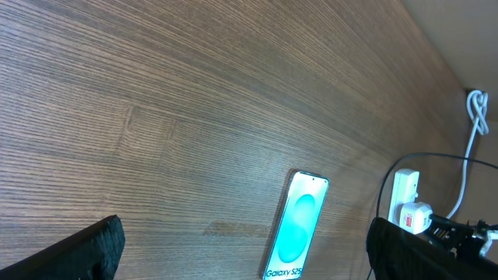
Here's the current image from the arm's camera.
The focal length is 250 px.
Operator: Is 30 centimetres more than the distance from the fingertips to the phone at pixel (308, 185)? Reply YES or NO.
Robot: YES.
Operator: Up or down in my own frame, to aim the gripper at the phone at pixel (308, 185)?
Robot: Down.
